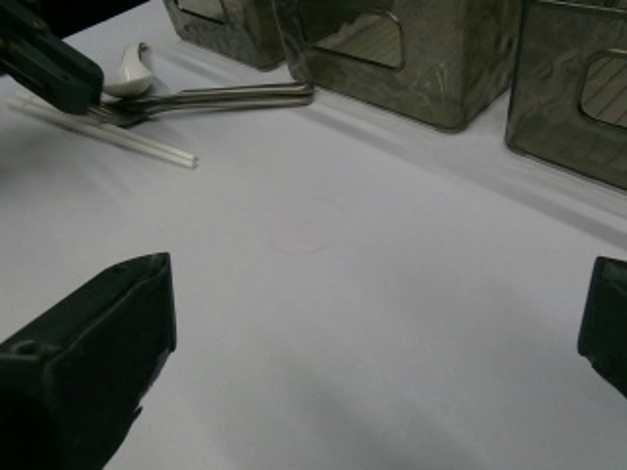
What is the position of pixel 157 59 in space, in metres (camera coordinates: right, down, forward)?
(-0.146, -0.165, 0.406)

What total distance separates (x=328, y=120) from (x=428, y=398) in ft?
0.608

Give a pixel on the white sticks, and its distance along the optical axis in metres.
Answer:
(114,134), 0.322 metres

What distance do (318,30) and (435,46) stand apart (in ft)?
0.325

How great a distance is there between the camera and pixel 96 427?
65 millimetres

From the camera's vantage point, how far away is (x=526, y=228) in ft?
0.607

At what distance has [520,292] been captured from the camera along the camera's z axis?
165 mm

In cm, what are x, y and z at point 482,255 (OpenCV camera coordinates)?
(7.3, 0.9, 18.1)

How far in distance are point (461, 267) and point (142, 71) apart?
1.006ft

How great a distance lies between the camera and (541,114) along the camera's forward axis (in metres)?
0.194

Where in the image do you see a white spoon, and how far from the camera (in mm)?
(128,75), 354 mm

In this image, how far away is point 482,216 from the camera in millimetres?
195

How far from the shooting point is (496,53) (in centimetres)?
22.8

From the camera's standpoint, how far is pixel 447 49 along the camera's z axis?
0.694 ft

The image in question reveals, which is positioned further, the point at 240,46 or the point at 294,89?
the point at 240,46

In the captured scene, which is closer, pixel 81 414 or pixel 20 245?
pixel 81 414

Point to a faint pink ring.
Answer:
[308, 228]

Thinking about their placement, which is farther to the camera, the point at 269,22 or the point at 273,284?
the point at 269,22

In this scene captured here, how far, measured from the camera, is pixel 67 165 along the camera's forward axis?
30.8 cm

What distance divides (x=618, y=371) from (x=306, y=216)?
0.162 meters
